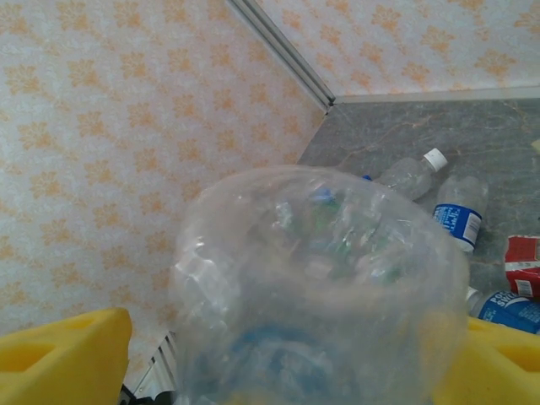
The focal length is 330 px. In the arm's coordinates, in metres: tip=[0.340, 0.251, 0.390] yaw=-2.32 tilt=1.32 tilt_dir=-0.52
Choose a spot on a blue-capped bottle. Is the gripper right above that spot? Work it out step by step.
Blue-capped bottle: at (461, 198)
Where the gripper would land: below the picture
Error right in the picture ≈ 0.044 m
Error up in the picture ≈ 0.250 m
Picture right, in the arm's axes = (cos(yaw), sin(yaw)) = (cos(-2.32), sin(-2.32)) = (-0.681, -0.732)
Picture up, in the arm's axes = (-sin(yaw), cos(yaw)) = (0.732, -0.681)
Move = error right · picture right + error up · picture up = 0.044 · (-0.681, -0.732) + 0.250 · (0.732, -0.681) = (0.153, -0.202) m
Target = tip + move = (0.340, 0.251) + (0.153, -0.202) = (0.493, 0.049) m
Distance to move = √(0.153² + (-0.202)²) = 0.253 m
Lined up (within 0.02 m)? 0.253 ≥ 0.02, so no
